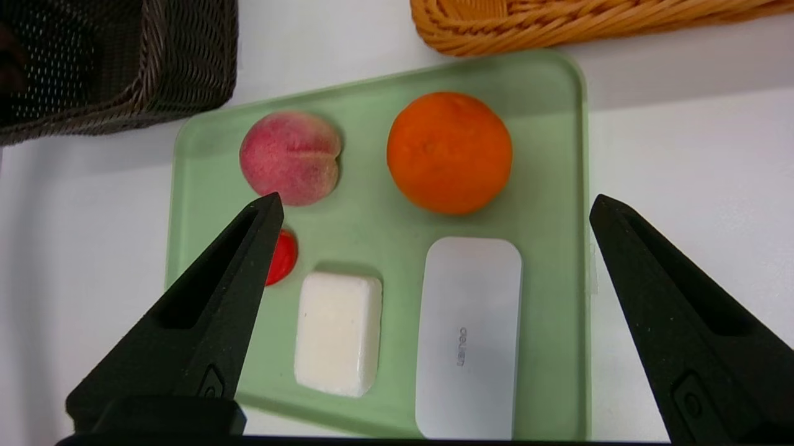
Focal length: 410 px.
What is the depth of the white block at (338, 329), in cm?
28.8
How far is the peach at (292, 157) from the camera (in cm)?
28.7
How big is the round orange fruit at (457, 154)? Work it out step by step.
Physical size ≈ 7.3 cm
Endpoints: (388, 139), (511, 166)
Apparent size = √((511 - 388)² + (166 - 139)²) = 126 px
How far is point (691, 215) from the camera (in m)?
0.23
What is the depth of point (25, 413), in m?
0.49
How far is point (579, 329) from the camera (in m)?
0.25
